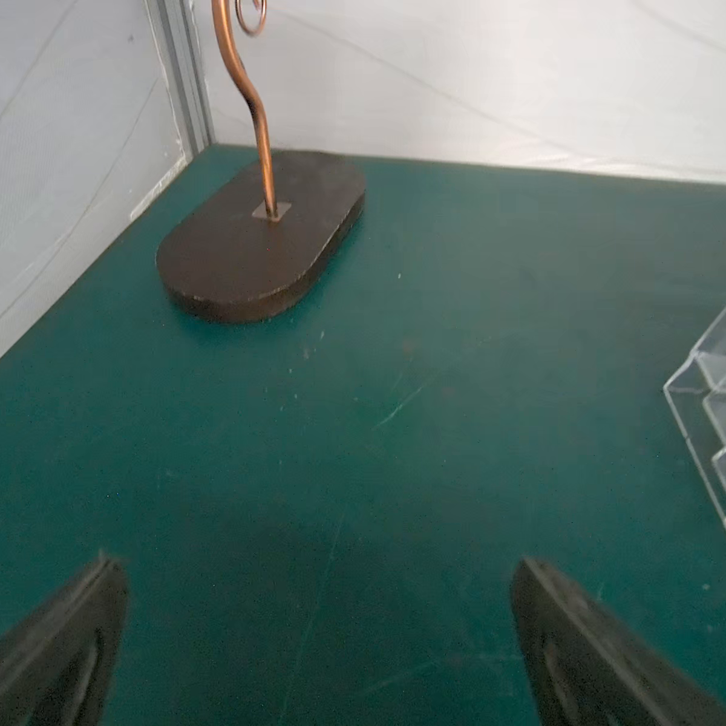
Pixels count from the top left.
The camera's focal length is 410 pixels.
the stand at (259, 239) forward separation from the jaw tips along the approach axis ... 232 mm.
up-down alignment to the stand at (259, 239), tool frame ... Up: 23 mm.
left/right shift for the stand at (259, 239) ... Left: 42 mm.
